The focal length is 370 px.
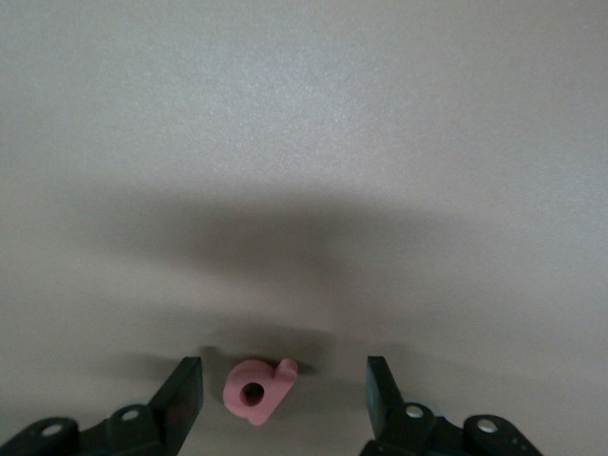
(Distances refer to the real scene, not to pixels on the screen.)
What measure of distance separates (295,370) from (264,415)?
0.025 m

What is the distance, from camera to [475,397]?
0.177 metres

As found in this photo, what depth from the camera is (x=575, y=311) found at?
0.172 m

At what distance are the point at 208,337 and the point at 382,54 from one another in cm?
14.0

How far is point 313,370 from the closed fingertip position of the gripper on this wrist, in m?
0.014

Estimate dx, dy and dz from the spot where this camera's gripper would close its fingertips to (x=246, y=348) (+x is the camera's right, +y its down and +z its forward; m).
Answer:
(-0.017, -0.010, 0.001)

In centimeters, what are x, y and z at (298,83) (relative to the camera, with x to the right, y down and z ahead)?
(-0.3, -5.9, 14.6)

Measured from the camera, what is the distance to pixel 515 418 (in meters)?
0.181

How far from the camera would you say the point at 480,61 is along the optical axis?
0.489 ft

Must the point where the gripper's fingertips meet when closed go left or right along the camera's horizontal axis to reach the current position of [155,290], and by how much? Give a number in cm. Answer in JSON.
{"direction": "left", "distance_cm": 5.5}

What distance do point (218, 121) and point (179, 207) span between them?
3.9 cm

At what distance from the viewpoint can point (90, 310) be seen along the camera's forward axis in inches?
6.20

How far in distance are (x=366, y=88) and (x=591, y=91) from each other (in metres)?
0.096

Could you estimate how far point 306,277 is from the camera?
16.1 cm

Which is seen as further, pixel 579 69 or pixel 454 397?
pixel 454 397

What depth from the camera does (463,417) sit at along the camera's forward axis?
0.586 feet

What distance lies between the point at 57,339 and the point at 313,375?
11.4 cm

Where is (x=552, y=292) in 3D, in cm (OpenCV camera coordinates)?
(11.4, 2.8, 16.9)

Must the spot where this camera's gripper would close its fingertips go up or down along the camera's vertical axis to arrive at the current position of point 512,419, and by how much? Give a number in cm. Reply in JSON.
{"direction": "down", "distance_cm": 3.0}

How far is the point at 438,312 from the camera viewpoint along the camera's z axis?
0.551ft

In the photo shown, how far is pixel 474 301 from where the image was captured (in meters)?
0.168

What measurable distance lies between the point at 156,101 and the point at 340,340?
0.128 meters

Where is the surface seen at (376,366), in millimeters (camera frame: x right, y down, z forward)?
(27, 52, 144)

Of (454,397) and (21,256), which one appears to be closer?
(21,256)
